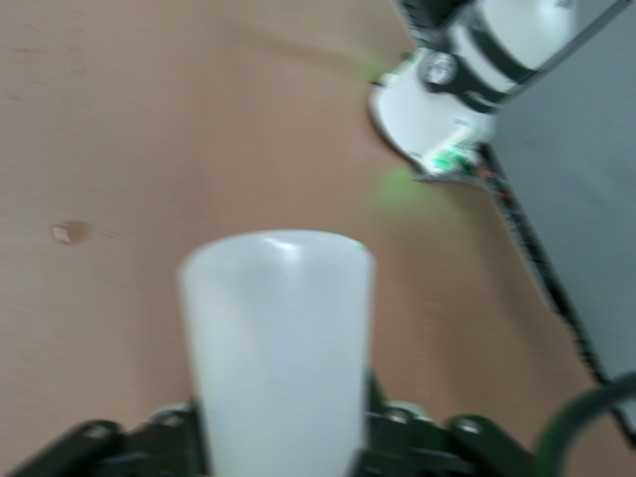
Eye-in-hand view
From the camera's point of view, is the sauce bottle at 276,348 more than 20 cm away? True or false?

False.

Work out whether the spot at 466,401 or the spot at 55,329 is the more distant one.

The spot at 466,401.

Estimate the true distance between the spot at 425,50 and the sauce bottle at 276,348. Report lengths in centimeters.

54.5 cm.

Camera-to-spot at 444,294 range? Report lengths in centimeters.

48.8 cm.

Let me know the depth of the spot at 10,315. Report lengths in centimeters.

24.7 cm.

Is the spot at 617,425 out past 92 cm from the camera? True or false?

False.

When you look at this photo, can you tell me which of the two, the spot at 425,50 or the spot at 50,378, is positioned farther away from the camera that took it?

The spot at 425,50.

